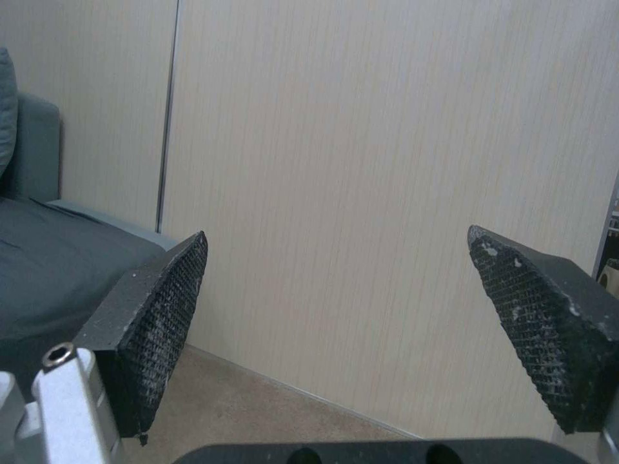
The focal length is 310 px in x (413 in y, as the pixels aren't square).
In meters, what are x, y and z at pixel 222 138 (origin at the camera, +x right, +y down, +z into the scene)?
(-0.281, -0.234, 1.015)

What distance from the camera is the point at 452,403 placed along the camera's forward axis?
0.96 m

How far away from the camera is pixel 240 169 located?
1014 millimetres

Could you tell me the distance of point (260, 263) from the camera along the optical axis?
1.03 meters

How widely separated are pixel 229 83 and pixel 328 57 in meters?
0.32

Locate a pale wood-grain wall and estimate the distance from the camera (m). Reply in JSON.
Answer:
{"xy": [360, 194], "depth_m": 0.941}

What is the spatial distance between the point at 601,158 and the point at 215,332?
3.866 ft

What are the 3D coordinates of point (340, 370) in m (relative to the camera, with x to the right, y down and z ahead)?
(0.100, 0.335, 1.025)

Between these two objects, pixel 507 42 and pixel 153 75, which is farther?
pixel 153 75

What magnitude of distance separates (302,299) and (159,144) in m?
0.62

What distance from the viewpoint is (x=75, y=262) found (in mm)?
762

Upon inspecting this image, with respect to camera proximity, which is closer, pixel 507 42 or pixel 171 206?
pixel 507 42

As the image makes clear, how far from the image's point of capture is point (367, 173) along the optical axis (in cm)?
92.9

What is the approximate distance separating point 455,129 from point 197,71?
2.618 feet

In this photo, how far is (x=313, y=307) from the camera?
101.5cm

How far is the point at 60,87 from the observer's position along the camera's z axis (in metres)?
1.12

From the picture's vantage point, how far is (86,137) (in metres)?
1.12
